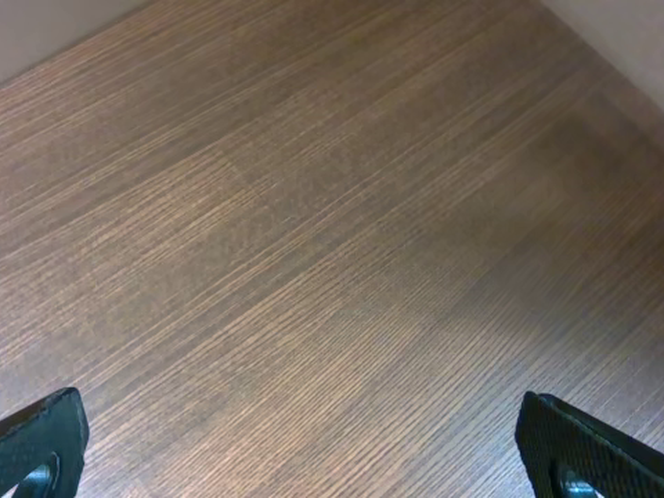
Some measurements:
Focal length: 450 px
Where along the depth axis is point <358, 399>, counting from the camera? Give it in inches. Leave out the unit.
11.5
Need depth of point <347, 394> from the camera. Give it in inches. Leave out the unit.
11.5
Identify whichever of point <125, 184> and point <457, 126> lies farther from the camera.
point <457, 126>
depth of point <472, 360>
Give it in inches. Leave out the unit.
12.2
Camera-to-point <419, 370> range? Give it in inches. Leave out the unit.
11.9
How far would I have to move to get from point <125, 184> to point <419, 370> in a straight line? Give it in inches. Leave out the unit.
9.6
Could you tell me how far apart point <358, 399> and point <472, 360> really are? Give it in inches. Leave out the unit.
3.2
